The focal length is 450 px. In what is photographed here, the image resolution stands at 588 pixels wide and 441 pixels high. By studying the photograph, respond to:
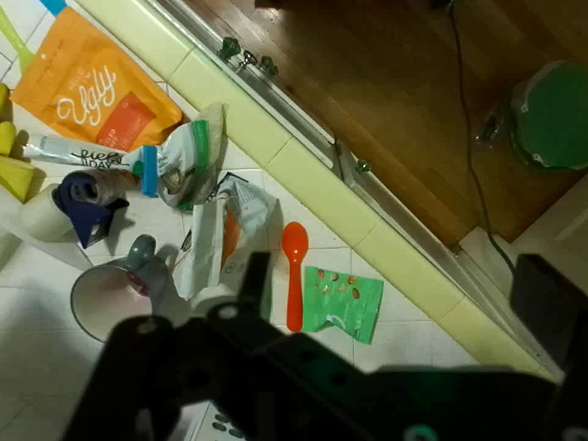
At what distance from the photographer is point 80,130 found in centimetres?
52.5

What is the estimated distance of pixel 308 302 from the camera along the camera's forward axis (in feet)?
1.941

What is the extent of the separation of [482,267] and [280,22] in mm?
930

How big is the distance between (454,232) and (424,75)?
0.517m

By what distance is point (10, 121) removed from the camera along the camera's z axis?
1.816ft

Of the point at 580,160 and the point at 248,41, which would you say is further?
the point at 248,41

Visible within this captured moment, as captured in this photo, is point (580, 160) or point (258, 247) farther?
point (580, 160)

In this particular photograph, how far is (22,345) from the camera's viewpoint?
67.3 cm

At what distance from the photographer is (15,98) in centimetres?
54.0

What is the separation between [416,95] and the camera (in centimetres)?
137.1

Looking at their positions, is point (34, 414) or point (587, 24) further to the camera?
point (587, 24)

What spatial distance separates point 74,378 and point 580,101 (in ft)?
4.243

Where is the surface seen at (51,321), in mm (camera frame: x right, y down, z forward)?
(-350, 146, 658)

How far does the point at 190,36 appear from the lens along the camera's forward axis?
0.530 metres

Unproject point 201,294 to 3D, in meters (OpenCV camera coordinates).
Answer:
(-0.112, 0.090, 0.545)

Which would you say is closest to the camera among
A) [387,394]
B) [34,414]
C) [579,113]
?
[387,394]

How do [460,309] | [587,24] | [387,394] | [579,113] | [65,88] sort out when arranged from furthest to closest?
[587,24]
[579,113]
[460,309]
[65,88]
[387,394]

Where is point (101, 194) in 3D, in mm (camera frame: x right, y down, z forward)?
(-217, -29, 517)

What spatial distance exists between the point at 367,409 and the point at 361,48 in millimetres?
1397

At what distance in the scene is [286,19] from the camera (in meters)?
1.340

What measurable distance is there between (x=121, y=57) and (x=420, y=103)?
105.8 cm

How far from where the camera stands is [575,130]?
1.171 meters

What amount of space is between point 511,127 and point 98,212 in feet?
3.944
